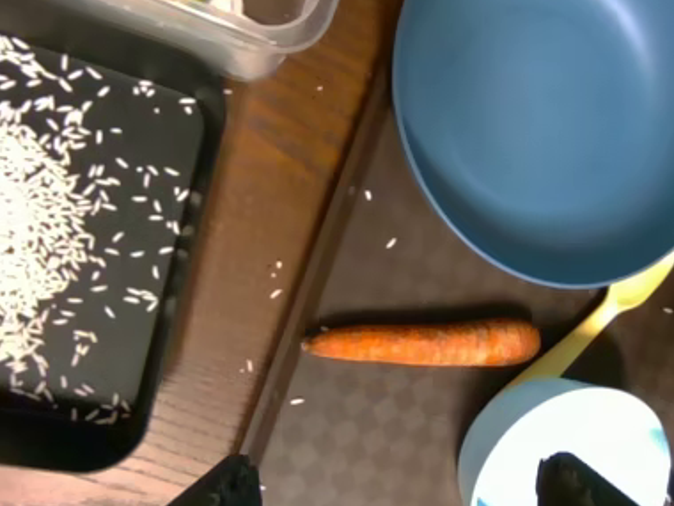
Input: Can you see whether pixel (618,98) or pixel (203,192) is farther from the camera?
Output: pixel (618,98)
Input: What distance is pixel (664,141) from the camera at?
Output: 325 millimeters
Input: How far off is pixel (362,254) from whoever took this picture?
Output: 312 millimeters
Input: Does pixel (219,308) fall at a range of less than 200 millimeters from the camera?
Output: no
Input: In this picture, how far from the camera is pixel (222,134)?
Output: 298 millimeters
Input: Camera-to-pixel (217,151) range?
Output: 292 millimeters
